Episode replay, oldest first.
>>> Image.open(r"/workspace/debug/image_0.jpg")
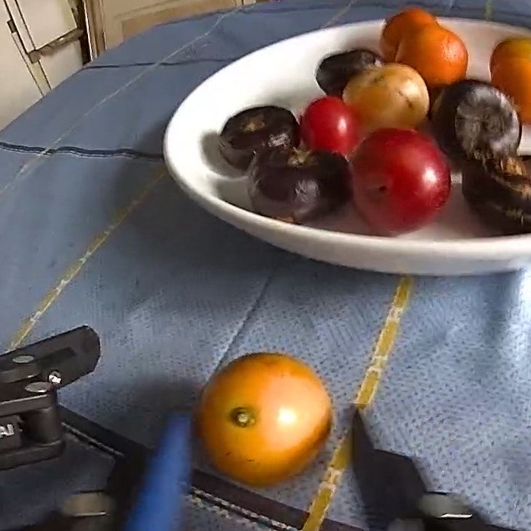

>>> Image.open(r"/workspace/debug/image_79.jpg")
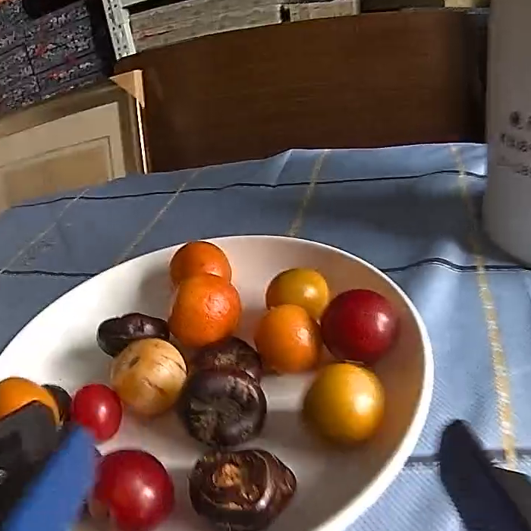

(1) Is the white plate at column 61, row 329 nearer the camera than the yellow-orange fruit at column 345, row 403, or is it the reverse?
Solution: yellow-orange fruit
